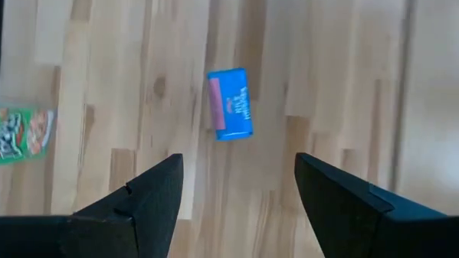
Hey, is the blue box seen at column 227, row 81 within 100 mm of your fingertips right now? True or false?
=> false
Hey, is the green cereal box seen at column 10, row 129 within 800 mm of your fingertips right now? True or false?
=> true
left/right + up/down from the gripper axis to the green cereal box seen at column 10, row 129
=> left: 276 mm; down: 64 mm
